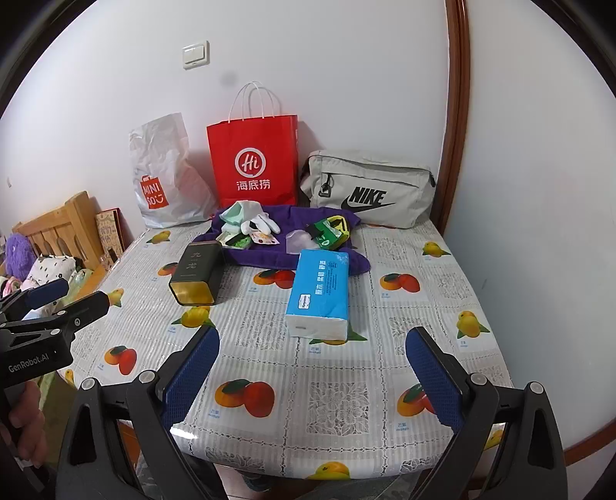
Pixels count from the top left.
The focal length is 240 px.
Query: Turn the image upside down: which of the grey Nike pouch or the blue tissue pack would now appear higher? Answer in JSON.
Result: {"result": "the blue tissue pack"}
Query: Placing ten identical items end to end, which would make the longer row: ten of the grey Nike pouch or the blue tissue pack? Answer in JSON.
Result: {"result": "the grey Nike pouch"}
